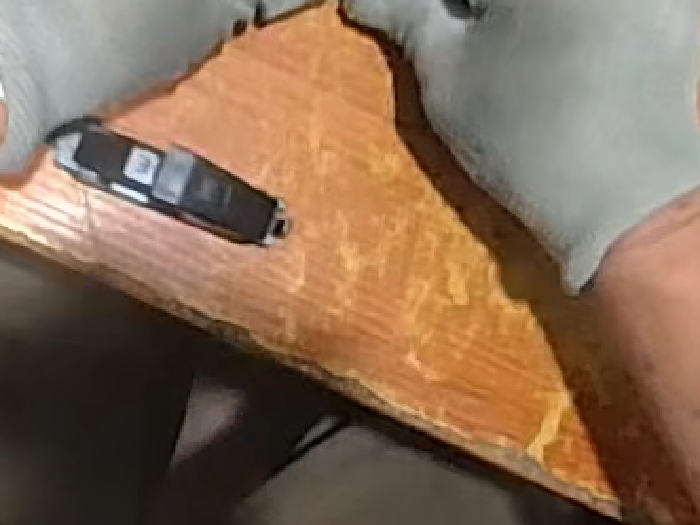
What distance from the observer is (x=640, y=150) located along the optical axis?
30.8 centimetres

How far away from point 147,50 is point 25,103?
0.124 ft

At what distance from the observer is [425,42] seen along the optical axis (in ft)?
1.107

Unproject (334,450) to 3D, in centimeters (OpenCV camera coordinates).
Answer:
(-1.0, 8.8, 52.6)

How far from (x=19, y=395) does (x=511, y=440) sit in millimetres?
197

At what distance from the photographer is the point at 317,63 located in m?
0.367

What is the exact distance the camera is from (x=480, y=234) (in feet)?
1.247

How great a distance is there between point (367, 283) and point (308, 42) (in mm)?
84

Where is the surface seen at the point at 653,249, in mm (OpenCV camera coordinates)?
(79, -4, 307)

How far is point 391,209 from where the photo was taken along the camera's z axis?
0.371 meters

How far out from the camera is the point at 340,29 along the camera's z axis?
37.0 centimetres

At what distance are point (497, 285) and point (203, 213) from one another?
4.12 inches

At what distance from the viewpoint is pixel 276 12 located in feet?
1.134

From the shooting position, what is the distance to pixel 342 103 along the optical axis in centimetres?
36.9

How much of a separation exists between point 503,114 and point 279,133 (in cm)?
8.3

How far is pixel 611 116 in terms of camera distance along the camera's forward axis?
30.4 centimetres

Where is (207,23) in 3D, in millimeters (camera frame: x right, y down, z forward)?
(-43, -71, 316)
